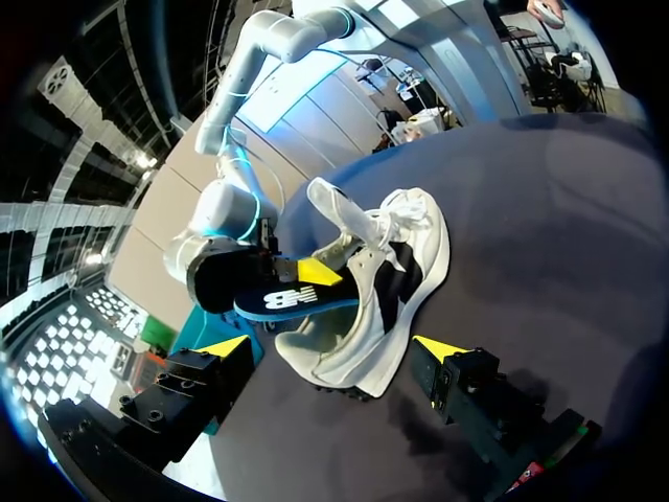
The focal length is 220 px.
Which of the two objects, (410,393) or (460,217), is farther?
(460,217)

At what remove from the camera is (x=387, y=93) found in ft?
7.36

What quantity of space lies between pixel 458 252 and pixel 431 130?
7.377 ft

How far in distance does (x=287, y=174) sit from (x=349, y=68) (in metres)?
1.91

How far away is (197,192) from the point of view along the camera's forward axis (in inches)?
74.75

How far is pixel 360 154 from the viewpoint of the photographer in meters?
2.58

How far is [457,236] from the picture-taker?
0.855 feet

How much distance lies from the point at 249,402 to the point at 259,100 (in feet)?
7.12

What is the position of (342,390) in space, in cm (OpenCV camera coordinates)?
(1.1, 14.6, 20.9)

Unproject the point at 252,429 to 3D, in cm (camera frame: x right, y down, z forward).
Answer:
(-14.9, 32.2, 29.8)

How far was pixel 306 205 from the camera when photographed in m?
0.82

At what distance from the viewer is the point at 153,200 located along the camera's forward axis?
5.561 feet

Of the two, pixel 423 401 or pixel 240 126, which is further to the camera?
pixel 240 126

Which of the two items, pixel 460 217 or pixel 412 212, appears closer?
pixel 412 212

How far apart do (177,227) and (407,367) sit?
2.45m

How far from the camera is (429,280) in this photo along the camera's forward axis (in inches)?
9.09

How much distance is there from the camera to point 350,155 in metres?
2.52
